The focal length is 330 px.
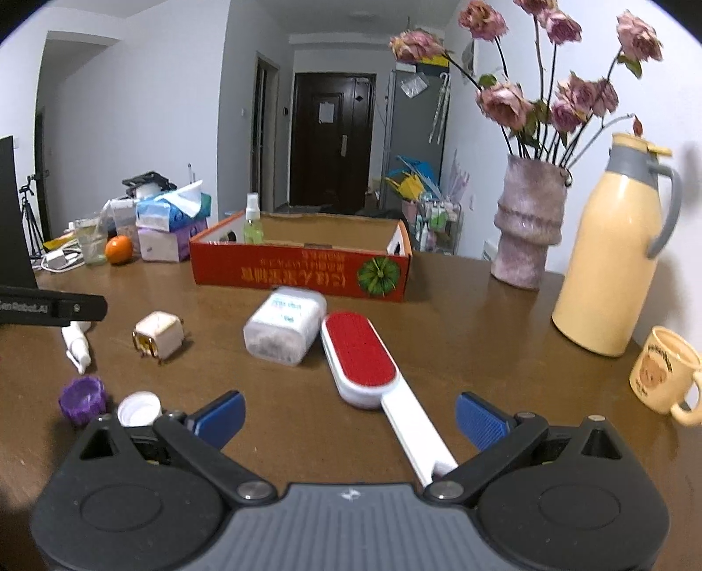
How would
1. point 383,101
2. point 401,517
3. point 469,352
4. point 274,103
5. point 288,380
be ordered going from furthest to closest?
point 383,101
point 274,103
point 469,352
point 288,380
point 401,517

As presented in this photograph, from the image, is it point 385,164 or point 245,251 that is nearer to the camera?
point 245,251

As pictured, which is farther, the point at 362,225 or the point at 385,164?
the point at 385,164

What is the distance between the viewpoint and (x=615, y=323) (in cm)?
34.7

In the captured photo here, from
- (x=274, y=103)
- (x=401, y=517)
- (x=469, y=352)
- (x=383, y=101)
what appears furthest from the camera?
(x=383, y=101)

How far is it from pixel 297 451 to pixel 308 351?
0.133m

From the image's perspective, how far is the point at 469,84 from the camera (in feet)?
5.817

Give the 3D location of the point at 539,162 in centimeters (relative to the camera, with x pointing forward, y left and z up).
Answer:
(44.3, -31.7, 26.1)

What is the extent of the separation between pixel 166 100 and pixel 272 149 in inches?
67.63

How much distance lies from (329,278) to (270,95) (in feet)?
13.668

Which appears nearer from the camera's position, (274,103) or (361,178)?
(274,103)

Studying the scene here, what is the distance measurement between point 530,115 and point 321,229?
0.460 meters

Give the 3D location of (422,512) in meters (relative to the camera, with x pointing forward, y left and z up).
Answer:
(0.050, -0.012, -0.035)

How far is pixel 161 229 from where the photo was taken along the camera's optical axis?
0.528 metres

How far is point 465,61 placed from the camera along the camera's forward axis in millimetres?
1677

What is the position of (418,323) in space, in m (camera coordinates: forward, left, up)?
(0.417, -0.086, -0.009)

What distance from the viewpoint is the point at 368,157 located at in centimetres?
435.8

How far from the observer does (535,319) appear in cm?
45.8

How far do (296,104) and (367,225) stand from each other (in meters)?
4.546

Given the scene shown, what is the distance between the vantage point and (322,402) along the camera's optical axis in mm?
284

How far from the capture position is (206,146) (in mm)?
2397

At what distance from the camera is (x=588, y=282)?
1.202 ft

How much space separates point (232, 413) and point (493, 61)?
198.8cm
